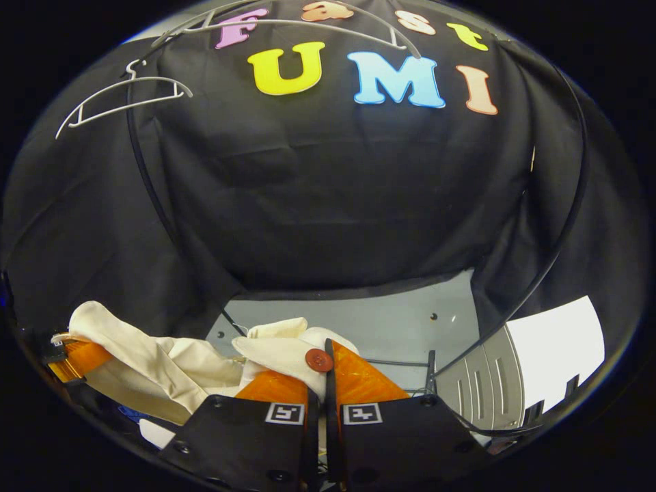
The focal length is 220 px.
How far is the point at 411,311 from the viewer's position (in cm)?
114.5

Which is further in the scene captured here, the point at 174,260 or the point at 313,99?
the point at 174,260

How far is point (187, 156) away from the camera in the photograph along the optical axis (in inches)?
28.97

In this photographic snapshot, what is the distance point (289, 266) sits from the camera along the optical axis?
116.7 cm

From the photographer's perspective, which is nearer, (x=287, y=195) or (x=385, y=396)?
(x=385, y=396)

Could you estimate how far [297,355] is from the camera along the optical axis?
105 mm

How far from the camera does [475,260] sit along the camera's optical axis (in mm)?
1179

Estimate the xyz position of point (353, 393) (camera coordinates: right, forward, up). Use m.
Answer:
(0.012, 0.077, -0.075)

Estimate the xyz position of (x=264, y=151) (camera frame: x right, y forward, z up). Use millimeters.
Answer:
(-249, 772, 430)

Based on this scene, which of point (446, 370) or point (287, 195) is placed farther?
point (287, 195)

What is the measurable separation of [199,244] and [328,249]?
683 mm

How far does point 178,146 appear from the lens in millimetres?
695

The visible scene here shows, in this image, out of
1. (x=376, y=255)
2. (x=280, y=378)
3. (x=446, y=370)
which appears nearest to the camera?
(x=280, y=378)

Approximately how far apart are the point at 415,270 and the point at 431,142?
0.818 metres

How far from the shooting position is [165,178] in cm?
75.7

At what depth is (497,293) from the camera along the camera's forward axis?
998mm

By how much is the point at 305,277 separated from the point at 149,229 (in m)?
0.911

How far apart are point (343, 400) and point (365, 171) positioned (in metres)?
0.885

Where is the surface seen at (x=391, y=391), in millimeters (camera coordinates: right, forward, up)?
(30, 76, -75)

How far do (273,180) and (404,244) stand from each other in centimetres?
73.0

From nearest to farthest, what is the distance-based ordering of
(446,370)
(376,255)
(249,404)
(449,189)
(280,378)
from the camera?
(249,404) → (280,378) → (446,370) → (449,189) → (376,255)

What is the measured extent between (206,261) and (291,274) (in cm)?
49.3

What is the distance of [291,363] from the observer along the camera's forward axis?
0.319 feet
